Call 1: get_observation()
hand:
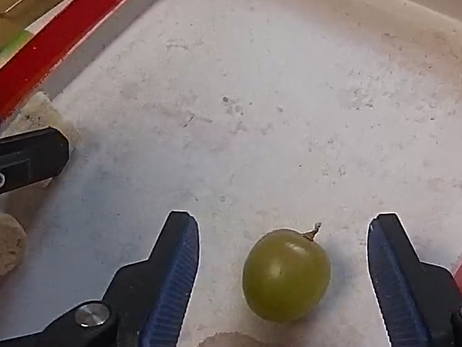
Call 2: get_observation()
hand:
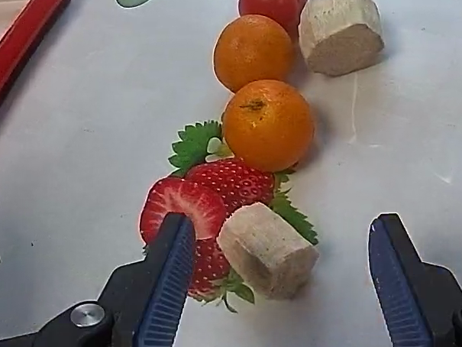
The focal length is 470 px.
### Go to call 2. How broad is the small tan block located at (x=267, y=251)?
It measures about 0.024 m.

